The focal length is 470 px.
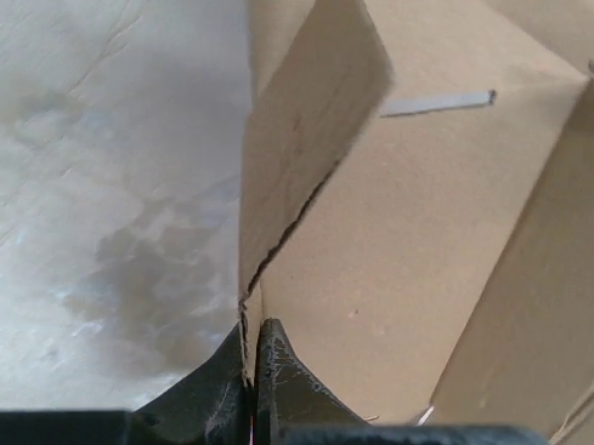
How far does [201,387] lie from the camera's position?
8.8cm

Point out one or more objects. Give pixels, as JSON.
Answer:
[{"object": "sheet", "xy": [401, 222]}]

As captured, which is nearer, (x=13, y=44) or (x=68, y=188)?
(x=13, y=44)

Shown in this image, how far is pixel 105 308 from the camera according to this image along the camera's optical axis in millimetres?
225

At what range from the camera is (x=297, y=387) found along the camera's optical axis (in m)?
0.088

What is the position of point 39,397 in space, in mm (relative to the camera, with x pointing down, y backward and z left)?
(82, -212, 121)

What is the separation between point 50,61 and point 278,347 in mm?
154

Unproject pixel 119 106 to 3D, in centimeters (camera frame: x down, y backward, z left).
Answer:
(-5.2, -21.1, 7.9)

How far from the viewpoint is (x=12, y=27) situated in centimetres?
17.9

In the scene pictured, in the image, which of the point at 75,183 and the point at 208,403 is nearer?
the point at 208,403

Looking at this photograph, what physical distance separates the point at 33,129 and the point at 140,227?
0.064 metres

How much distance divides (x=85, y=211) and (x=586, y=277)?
24.1 centimetres

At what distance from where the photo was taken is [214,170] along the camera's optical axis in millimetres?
250

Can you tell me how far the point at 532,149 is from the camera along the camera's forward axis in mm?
218

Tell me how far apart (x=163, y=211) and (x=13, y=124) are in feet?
0.247

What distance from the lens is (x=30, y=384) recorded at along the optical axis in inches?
8.21

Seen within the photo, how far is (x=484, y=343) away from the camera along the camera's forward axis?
256 millimetres

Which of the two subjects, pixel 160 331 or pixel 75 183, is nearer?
pixel 75 183
